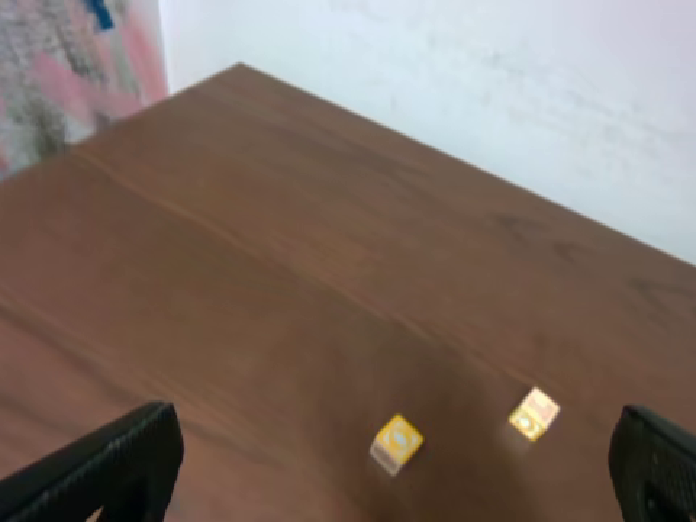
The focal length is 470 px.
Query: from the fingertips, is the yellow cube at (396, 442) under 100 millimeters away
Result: Nope.
